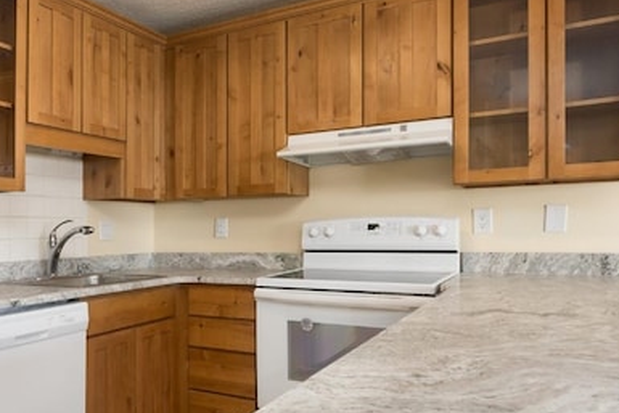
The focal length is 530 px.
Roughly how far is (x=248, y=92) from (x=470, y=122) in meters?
1.10

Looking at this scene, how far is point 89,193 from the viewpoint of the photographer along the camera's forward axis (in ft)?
9.10

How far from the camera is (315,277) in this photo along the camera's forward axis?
2.58m

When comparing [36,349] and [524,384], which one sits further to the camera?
[36,349]

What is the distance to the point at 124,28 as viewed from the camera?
8.95ft

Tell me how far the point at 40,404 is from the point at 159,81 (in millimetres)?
1910

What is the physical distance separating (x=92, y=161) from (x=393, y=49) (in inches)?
64.5

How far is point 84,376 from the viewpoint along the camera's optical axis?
1961 millimetres

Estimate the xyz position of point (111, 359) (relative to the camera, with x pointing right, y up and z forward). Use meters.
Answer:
(-0.85, -0.66, 2.14)

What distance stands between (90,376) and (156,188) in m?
1.21

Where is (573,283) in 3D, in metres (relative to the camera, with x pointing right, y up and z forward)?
(0.95, -0.29, 2.09)

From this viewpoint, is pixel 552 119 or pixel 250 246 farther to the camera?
pixel 250 246

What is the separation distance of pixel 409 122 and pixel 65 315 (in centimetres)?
168

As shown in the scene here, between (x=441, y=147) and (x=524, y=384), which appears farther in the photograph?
(x=441, y=147)

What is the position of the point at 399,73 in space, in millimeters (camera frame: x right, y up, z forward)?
(392, 598, 2537)

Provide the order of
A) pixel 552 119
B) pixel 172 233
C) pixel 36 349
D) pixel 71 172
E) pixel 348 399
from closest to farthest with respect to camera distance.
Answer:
1. pixel 348 399
2. pixel 36 349
3. pixel 552 119
4. pixel 71 172
5. pixel 172 233

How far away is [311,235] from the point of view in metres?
2.82

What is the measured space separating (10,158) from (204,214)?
51.0 inches

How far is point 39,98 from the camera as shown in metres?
2.19

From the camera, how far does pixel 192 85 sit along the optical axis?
2.96 metres

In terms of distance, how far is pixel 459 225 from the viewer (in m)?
2.62

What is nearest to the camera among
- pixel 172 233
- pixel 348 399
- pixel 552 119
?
pixel 348 399

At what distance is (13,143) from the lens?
6.81 ft
